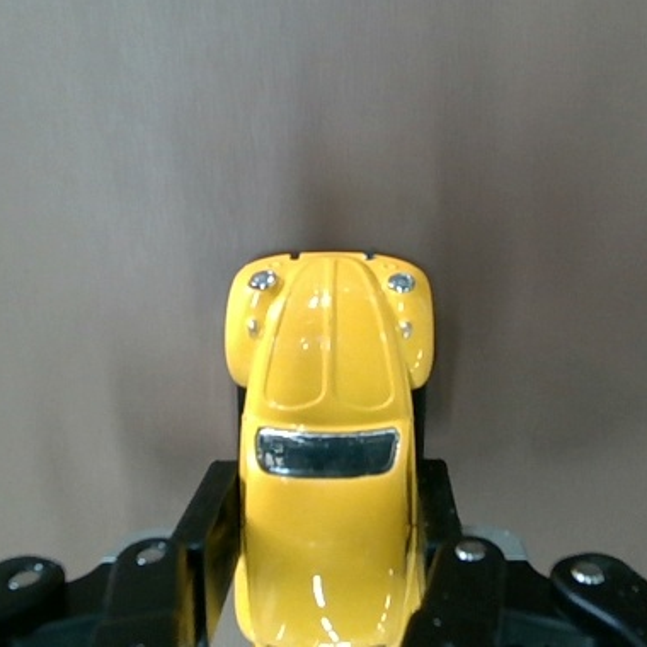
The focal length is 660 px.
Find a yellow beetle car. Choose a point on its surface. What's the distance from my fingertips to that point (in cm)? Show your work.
Where the fingertips would meet: at (326, 495), depth ≈ 16.4 cm
Yellow beetle car: at (331, 331), depth ≈ 13.8 cm
Ahead = object depth − fingertip depth = 13.8 − 16.4 = -2.6 cm
Right of the fingertips ≈ 0.3 cm
Down from the fingertips ≈ -4.4 cm
Total distance = √(ahead² + right² + down²) = √((-2.6)² + 0.3² + (-4.4)²) = 5.1 cm
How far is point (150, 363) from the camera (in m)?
0.162
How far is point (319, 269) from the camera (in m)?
0.142
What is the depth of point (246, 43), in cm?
15.1
